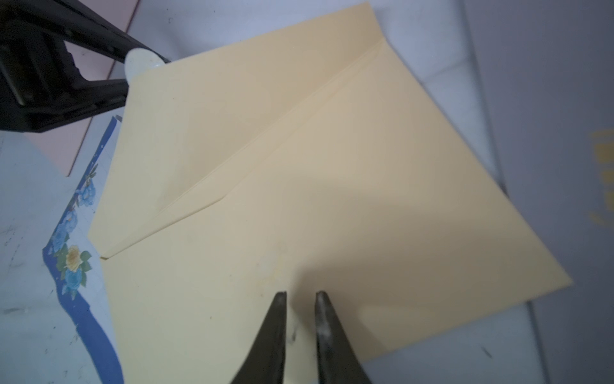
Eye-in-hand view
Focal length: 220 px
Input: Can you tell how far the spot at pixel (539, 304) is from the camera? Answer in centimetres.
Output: 7.4 centimetres
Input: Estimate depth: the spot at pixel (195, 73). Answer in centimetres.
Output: 11.8 centimetres
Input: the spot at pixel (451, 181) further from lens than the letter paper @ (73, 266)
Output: no
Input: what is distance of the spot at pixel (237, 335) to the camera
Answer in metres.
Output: 0.106 metres
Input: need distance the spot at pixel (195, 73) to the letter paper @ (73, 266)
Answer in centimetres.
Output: 17.1 centimetres
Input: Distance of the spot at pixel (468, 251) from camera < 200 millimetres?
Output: yes
